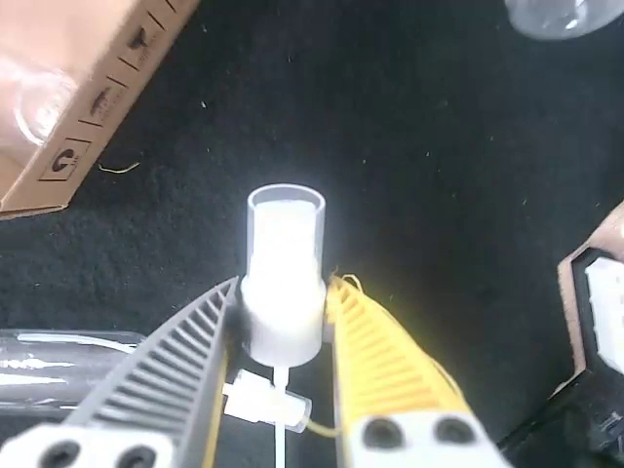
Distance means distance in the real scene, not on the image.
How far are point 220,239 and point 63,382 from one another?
108 millimetres

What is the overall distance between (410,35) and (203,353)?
8.03 inches

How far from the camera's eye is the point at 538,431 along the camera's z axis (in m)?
0.239

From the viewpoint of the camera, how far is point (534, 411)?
9.43 inches

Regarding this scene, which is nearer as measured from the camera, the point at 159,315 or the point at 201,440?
the point at 201,440

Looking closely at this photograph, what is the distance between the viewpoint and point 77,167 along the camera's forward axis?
23.6cm

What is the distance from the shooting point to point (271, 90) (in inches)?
9.48

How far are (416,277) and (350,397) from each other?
158 millimetres

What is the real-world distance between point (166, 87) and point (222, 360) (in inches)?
7.23

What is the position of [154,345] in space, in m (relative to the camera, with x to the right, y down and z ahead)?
(-0.033, 0.026, 0.100)

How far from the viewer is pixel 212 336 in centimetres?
10.7

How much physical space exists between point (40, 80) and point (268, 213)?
210 mm

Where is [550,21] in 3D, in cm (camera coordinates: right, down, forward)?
(13.0, -10.8, 22.9)

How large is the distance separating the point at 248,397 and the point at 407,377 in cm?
16.3

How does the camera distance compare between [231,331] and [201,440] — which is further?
[231,331]

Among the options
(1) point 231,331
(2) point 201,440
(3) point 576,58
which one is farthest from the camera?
(3) point 576,58

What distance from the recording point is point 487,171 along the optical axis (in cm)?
23.6

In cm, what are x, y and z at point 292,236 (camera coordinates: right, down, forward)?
(-0.2, 0.2, 11.0)

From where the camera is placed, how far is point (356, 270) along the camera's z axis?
24.2 centimetres

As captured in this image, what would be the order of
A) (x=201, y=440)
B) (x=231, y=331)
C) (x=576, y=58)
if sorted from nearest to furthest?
(x=201, y=440), (x=231, y=331), (x=576, y=58)

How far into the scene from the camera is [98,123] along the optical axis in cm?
22.8

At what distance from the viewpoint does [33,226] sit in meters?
0.253
